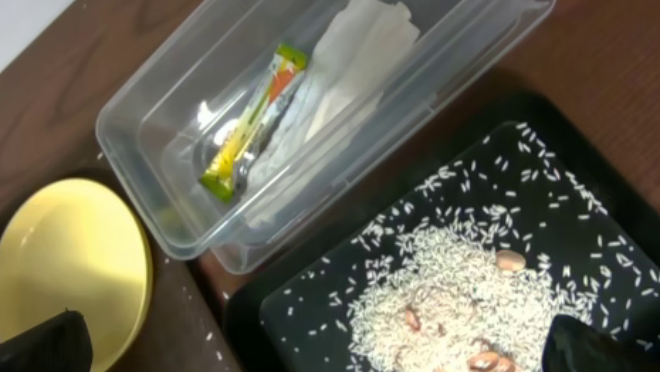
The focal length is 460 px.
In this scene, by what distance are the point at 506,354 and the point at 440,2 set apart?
10.17 inches

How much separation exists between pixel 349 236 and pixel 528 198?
5.06 inches

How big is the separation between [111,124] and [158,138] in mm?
49

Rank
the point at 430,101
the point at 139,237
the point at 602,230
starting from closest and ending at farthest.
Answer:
the point at 602,230 < the point at 430,101 < the point at 139,237

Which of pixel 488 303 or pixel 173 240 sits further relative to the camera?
pixel 488 303

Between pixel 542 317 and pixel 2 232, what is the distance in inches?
20.00

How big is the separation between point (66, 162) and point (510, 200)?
415 millimetres

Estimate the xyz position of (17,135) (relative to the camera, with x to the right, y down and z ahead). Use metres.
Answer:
(-0.340, -0.055, 0.483)

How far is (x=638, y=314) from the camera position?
0.947 ft

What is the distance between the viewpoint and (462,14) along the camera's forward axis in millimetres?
256

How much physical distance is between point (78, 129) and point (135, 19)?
4.97 inches

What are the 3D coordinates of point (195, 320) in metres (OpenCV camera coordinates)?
(-0.113, 0.112, 0.381)

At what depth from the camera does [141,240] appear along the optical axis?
0.388 m

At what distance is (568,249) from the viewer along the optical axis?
0.306 m

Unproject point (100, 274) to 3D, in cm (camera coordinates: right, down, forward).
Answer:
(-21.2, 8.2, 41.4)

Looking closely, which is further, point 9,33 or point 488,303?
point 9,33

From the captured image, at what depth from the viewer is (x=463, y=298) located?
12.58 inches

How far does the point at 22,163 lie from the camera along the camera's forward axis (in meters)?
0.474

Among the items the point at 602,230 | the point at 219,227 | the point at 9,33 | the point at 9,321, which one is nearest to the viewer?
the point at 219,227

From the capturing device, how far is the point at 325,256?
1.169 ft

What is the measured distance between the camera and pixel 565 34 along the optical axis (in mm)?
328

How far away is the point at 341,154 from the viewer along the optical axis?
1.072 feet

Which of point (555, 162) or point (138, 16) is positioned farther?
point (138, 16)
